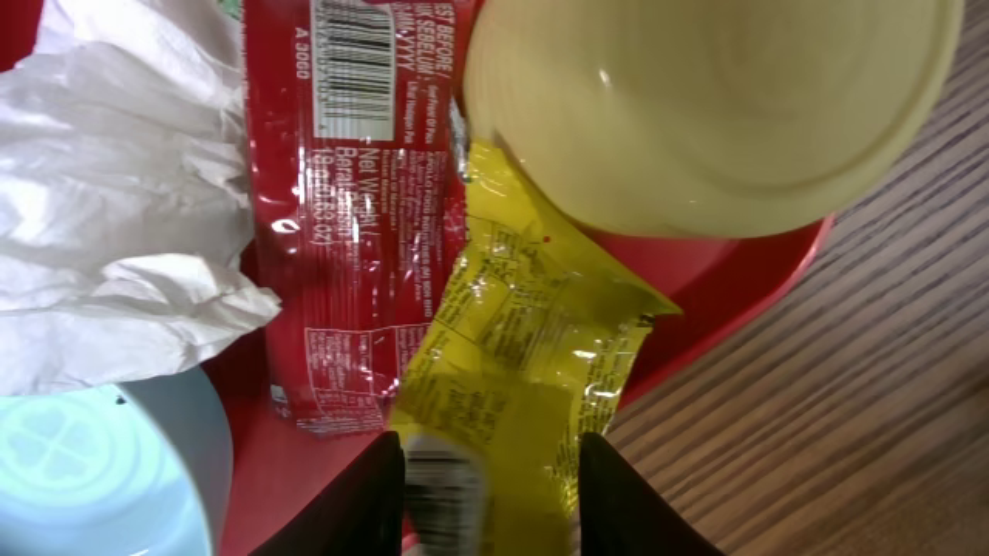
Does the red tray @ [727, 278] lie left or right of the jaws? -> Right
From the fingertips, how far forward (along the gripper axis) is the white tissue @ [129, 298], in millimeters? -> Approx. 8 mm
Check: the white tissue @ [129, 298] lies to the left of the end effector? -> Yes
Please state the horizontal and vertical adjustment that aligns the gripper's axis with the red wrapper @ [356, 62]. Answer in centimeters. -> Left by 2.9 cm and up by 6.7 cm
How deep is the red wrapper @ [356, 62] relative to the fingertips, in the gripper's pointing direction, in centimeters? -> Approx. 4.4 cm
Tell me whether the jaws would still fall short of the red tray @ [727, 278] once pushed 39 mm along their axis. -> Yes
